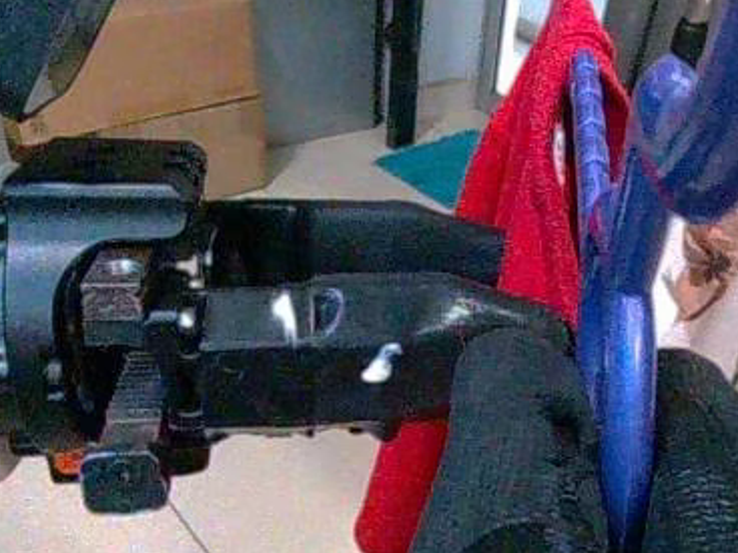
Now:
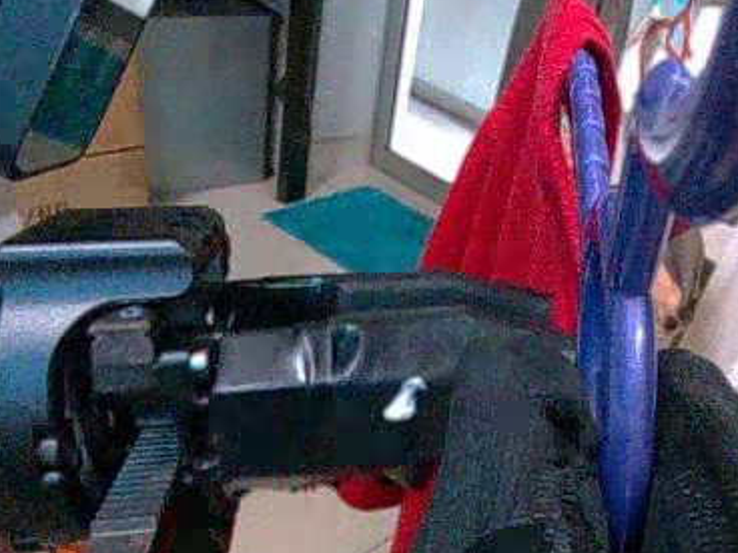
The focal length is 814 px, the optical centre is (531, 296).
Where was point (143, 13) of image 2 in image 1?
moved
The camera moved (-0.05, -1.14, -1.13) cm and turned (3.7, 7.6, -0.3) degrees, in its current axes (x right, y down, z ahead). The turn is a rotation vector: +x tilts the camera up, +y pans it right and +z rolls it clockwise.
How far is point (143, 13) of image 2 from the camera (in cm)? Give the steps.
In image 1: it moved, so can't triangulate
Depth by eye: about 12.2 cm
